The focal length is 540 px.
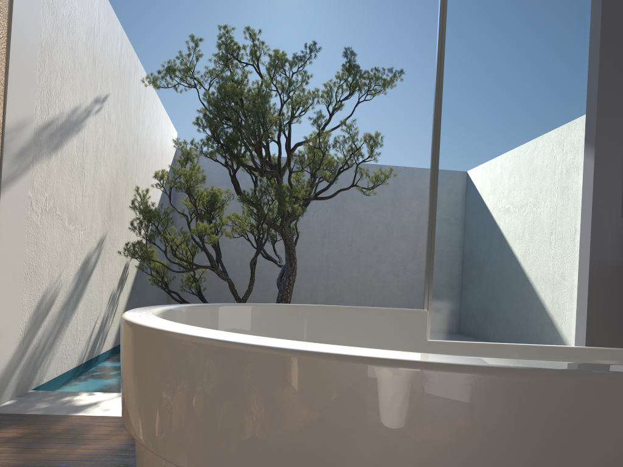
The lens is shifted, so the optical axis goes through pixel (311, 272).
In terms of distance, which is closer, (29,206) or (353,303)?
(29,206)

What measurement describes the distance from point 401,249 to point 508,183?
234 inches

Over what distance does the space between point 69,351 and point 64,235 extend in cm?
88

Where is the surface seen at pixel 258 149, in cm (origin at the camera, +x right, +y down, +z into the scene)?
(-53, -123, 541)

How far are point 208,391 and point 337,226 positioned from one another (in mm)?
8454

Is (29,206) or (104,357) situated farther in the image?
(104,357)

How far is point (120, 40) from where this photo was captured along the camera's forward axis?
4.91 m

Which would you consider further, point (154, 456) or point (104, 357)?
point (104, 357)

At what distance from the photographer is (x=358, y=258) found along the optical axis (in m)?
8.93

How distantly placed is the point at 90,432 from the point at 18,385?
35.7 inches

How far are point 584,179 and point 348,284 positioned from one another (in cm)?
595

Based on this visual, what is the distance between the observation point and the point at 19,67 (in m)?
2.89

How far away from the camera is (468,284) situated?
3.04m

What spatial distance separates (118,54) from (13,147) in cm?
239

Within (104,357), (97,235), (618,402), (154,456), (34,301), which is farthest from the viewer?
(104,357)

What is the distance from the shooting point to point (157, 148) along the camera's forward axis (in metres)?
7.03

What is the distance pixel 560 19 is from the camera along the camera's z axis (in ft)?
10.2

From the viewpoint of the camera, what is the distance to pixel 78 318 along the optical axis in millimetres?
4164

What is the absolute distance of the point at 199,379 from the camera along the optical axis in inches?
20.1

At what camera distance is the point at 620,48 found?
3.03 meters

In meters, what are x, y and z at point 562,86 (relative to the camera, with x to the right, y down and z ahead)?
(1.45, -1.08, 3.11)

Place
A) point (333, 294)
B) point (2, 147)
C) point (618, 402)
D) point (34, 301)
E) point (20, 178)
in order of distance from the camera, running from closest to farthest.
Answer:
point (618, 402) → point (2, 147) → point (20, 178) → point (34, 301) → point (333, 294)

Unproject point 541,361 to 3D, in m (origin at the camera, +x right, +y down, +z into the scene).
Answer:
(0.19, 0.07, 0.45)
